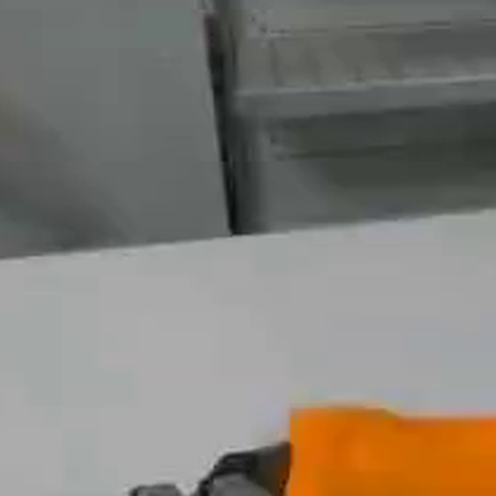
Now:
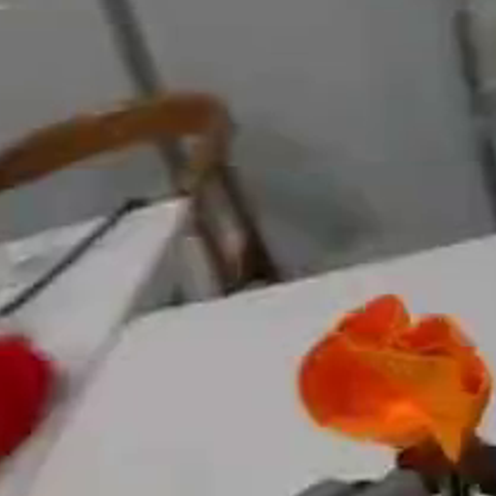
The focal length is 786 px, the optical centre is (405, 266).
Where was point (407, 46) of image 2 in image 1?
[172, 39]
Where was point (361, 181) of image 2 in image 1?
[105, 180]
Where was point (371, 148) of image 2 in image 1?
[120, 144]
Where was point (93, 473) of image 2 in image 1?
out of view
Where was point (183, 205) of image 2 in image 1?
out of view
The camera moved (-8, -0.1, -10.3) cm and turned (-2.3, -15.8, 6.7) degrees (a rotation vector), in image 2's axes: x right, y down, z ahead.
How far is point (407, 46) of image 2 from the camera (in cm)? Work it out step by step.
Same point in image 1: (172, 39)
Lens distortion: small
Corrected for the turn = (172, 39) rotated by (2.3, 15.8, -6.7) degrees = (368, 31)
Disparity in x = 368 - 407 = -39 px
Pixels from centre = 368 - 405 = -37 px
Depth = (focal length * move right - pixels from centre * move ahead) / disparity = (786 * (-8) - (-37) * (-10.3)) / (-39) = (-6288 - 381.1) / (-39) = -6669.1 / (-39) = 171.0 cm
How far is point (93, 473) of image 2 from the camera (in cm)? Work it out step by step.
Same point in image 1: out of view, so can't triangulate
Depth ~ 47.5 cm
